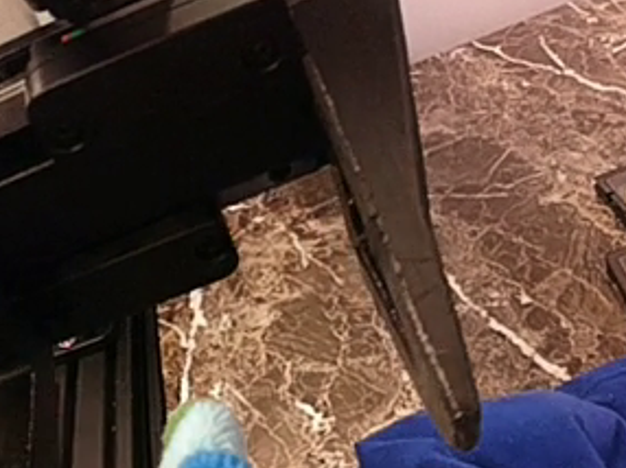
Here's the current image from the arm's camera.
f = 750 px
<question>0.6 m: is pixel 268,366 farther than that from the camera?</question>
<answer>No</answer>
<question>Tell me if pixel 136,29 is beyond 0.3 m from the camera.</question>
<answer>No</answer>
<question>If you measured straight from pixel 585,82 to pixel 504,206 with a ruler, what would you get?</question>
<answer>0.177 m</answer>
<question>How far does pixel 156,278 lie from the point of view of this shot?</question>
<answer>0.161 m</answer>
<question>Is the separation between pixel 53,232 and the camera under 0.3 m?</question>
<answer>Yes</answer>
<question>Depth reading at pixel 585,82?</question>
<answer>0.595 m</answer>
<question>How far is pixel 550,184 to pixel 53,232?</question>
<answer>0.415 m</answer>
